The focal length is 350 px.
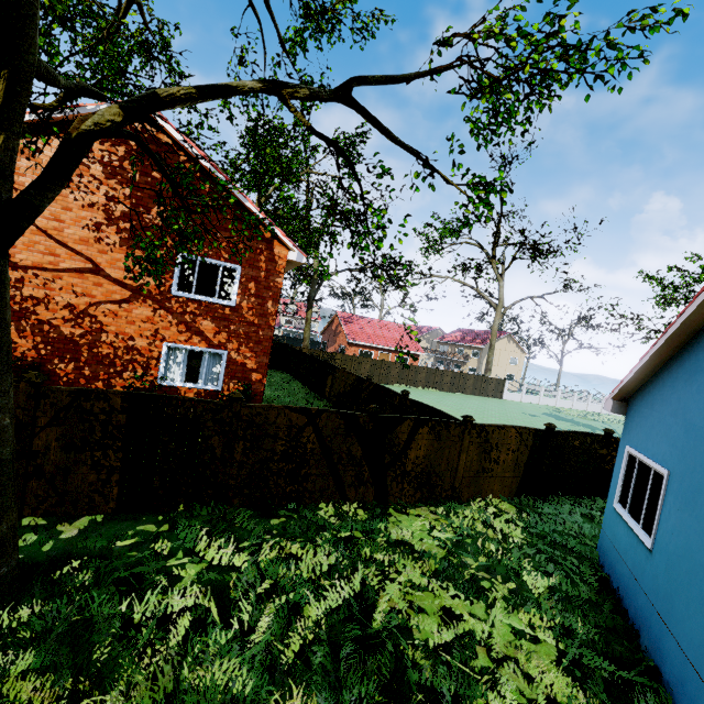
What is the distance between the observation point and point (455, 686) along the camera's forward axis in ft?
15.0

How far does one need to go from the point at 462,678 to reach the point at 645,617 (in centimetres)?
352

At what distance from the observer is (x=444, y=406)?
28.1 m

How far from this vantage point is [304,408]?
8.02m

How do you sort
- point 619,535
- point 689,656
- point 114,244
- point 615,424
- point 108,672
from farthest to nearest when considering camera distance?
1. point 615,424
2. point 114,244
3. point 619,535
4. point 689,656
5. point 108,672

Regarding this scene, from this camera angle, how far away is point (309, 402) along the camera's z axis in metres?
19.2

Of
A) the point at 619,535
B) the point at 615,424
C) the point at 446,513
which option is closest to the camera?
the point at 619,535

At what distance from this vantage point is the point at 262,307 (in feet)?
41.7

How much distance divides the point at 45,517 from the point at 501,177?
1019 cm

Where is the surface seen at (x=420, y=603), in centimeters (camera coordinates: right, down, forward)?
(117, 428, 600)

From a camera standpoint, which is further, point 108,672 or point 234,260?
point 234,260

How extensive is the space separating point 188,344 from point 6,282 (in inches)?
310

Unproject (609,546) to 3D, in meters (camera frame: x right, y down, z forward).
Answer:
(5.66, 4.26, 7.72)

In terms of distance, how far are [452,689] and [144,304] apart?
1195 cm

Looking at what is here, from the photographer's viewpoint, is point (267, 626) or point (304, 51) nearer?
point (267, 626)

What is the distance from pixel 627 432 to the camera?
798cm

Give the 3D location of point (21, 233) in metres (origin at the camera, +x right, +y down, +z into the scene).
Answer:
(-3.95, -1.41, 4.20)

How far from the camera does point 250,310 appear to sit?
12547 mm

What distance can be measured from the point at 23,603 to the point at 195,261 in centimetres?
972

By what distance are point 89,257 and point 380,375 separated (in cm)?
2731

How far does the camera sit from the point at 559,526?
9.37 m

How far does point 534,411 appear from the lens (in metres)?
35.5

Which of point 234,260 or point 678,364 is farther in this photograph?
point 234,260
